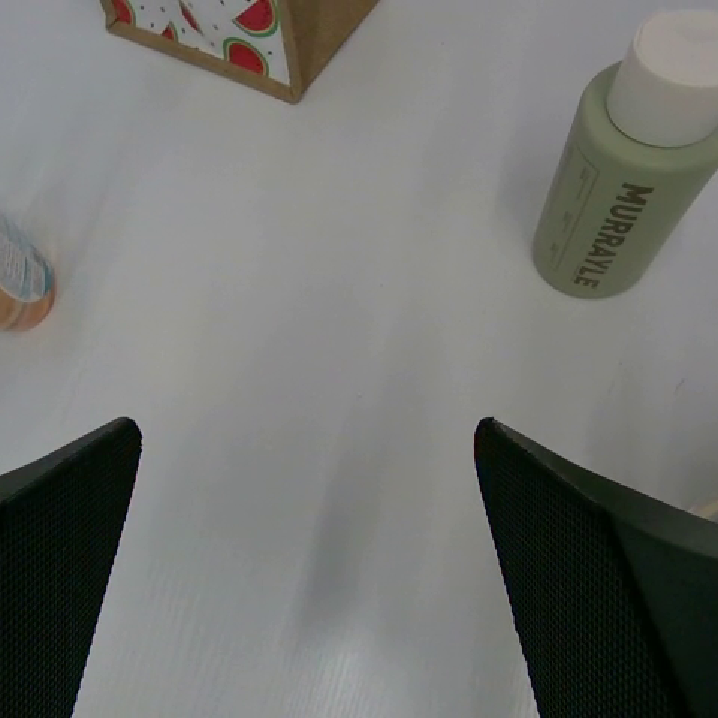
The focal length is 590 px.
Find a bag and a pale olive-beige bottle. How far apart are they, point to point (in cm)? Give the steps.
Bag: at (272, 45), depth ≈ 43.5 cm
Pale olive-beige bottle: at (626, 187), depth ≈ 26.8 cm
Gap across the image ≈ 23.5 cm
Depth gap = 43.5 - 26.8 = 16.7 cm
Distance = √(gap across the image² + depth gap²) = √(23.5² + 16.7²) = 28.8 cm
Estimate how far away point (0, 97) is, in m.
0.523
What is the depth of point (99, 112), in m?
0.494
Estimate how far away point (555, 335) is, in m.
0.353
